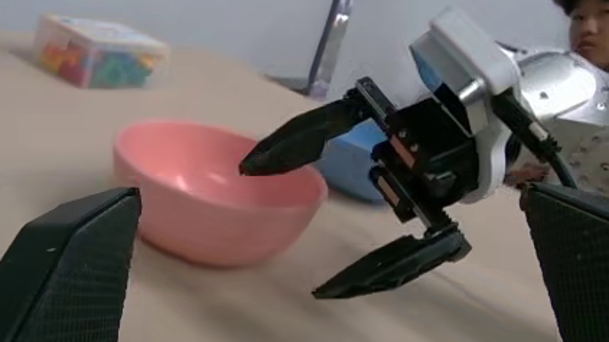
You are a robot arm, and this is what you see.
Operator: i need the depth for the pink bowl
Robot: 0.289 meters
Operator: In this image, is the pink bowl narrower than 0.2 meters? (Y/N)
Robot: Y
